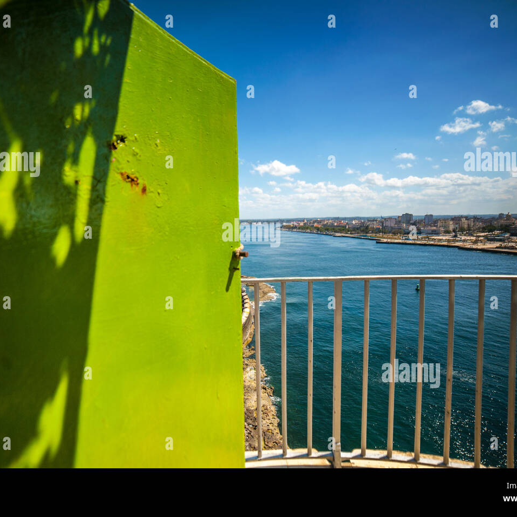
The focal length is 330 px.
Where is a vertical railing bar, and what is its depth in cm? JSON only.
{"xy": [512, 374], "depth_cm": 169.4}
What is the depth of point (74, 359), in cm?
102.0
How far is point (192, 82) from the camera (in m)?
1.286
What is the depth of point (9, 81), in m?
0.921
